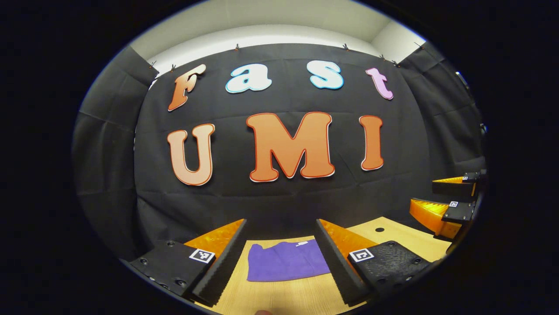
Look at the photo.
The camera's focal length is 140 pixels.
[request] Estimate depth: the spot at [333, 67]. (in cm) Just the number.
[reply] 60
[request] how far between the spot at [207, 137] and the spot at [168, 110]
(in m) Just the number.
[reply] 0.40
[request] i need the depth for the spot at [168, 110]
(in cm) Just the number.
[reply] 61
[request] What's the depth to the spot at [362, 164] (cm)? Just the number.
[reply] 61
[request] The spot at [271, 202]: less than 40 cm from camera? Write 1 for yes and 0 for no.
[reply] 0
